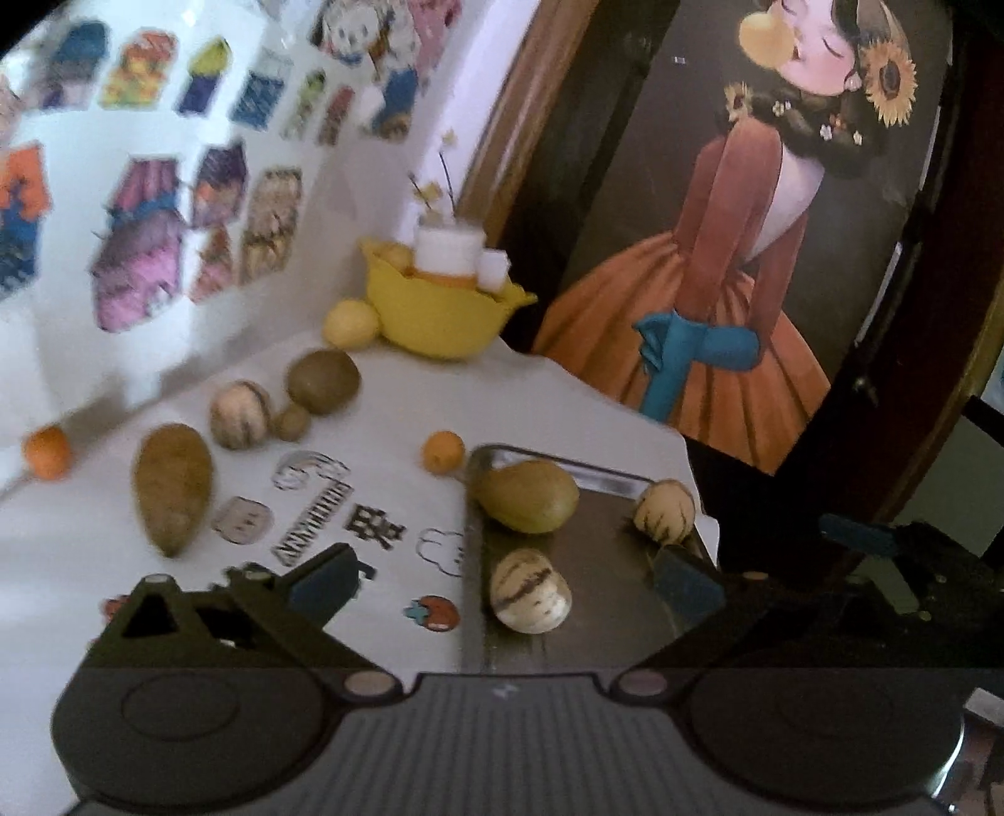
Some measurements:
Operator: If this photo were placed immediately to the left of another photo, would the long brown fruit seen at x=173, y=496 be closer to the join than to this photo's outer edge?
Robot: No
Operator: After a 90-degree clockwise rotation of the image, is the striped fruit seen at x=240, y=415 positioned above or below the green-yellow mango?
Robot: Above
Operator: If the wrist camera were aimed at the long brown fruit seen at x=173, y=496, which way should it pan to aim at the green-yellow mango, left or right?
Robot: Right
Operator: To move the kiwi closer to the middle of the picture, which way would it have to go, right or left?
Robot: Right
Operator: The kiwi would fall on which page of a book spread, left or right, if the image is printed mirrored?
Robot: Right
